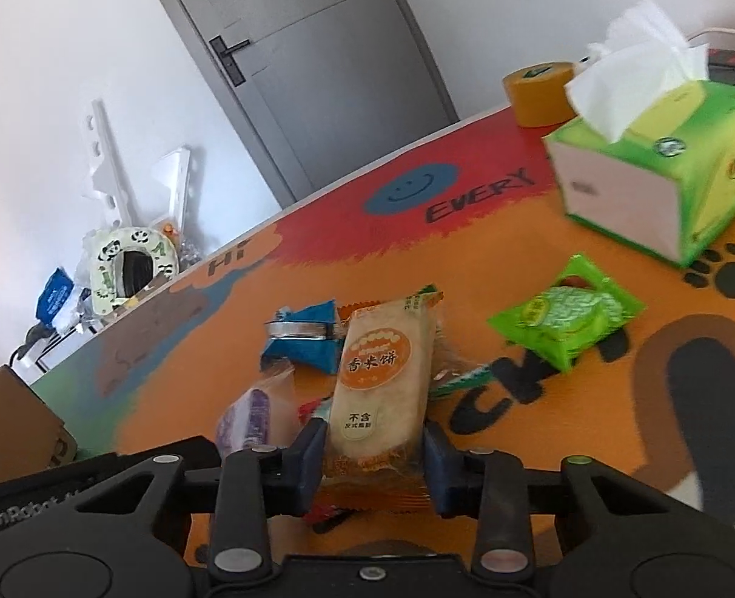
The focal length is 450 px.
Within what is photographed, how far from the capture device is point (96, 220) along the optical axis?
1.742 m

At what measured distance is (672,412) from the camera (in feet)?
0.475

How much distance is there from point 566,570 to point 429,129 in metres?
2.018

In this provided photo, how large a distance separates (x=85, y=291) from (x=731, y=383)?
1962 millimetres

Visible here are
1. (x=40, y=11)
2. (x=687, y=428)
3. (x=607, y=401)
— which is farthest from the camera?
(x=40, y=11)

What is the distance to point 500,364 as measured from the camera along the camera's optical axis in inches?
8.16

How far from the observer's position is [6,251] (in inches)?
66.08

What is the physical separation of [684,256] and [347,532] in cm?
20.5

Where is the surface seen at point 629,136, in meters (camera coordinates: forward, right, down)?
(0.191, 0.131, -0.084)

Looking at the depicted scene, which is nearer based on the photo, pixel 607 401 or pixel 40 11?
pixel 607 401

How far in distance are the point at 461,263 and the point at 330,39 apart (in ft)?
5.589

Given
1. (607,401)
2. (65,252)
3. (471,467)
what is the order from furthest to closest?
1. (65,252)
2. (607,401)
3. (471,467)

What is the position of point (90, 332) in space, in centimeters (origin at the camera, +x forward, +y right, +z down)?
(178.7, -125.5, 13.9)

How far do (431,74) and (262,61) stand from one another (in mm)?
704

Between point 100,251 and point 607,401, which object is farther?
point 100,251

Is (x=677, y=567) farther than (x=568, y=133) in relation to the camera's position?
No

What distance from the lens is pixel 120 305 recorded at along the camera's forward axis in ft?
5.287

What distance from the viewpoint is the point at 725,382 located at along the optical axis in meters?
0.140

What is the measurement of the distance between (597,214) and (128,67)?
6.207ft

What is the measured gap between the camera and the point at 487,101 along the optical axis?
4.850ft

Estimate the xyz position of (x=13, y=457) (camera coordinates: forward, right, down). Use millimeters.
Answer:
(246, -264, 113)

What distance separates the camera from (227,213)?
188.0 cm

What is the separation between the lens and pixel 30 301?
1.831 metres
